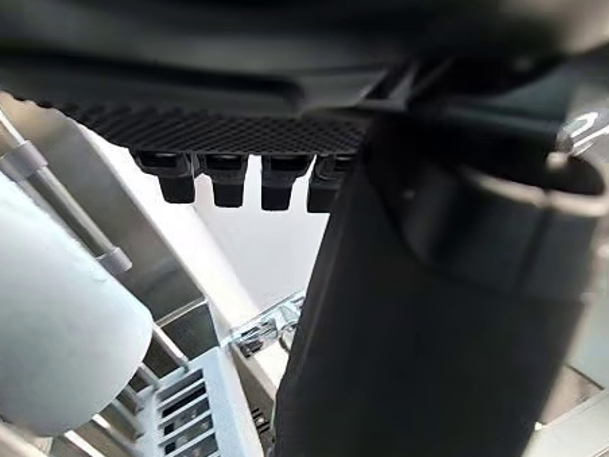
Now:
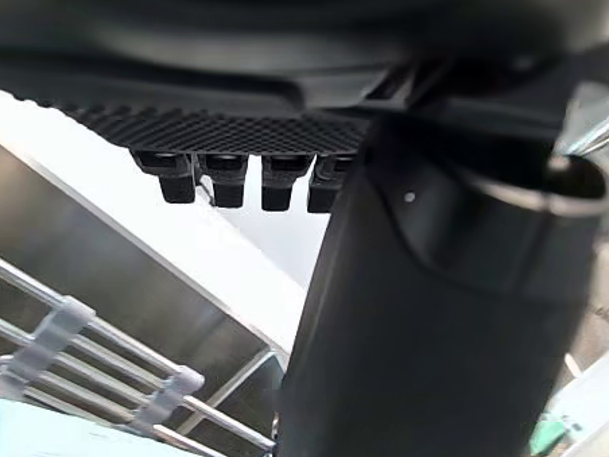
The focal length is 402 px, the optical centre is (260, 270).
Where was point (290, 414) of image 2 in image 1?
on the gripper
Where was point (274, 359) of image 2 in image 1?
[205, 307]
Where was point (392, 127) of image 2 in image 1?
on the gripper
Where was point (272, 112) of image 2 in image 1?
on the gripper
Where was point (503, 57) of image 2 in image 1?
on the gripper
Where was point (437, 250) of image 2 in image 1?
on the gripper
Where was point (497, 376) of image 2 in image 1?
on the gripper
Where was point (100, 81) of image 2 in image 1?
on the gripper
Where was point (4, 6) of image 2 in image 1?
on the gripper
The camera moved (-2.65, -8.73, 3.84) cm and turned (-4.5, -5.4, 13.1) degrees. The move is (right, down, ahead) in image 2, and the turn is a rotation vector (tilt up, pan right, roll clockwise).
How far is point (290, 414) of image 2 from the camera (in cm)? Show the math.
Match in image 1: it moves with the camera, so can't triangulate
Estimated depth ≈ 6.7 cm
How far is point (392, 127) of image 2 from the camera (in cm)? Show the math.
Match in image 1: it moves with the camera, so can't triangulate
Estimated depth ≈ 5.0 cm
